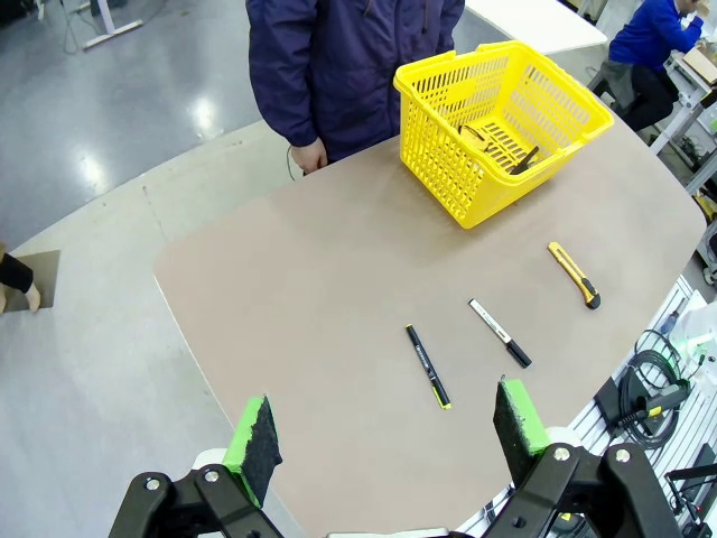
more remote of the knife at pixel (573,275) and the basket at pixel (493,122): basket
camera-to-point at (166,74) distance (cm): 207.1
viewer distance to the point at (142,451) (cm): 121.0
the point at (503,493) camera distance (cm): 61.4
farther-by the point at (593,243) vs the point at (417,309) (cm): 9.9
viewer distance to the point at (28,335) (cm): 130.7
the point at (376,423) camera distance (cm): 52.7
